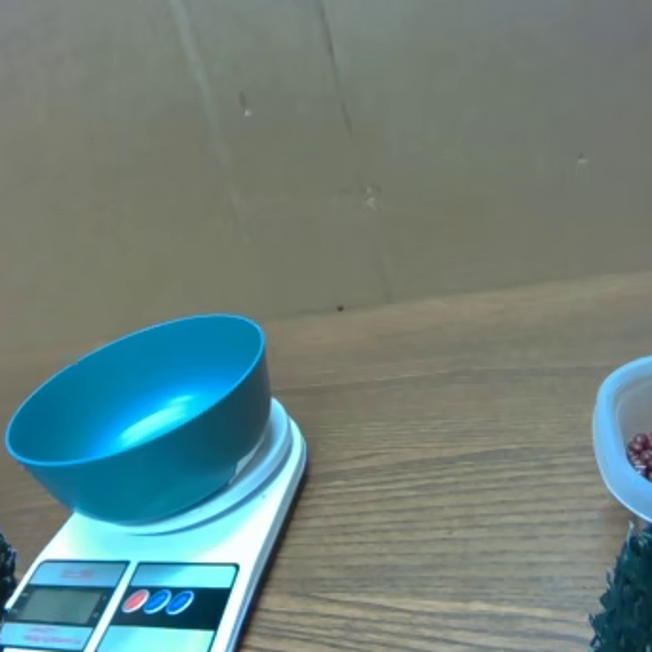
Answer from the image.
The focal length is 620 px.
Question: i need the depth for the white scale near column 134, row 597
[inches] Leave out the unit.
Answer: 13.3

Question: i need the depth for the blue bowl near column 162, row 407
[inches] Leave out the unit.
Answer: 18.3

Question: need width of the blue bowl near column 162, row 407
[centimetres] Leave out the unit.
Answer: 13.7

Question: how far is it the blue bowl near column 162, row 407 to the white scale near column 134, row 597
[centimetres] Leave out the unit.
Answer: 15.8

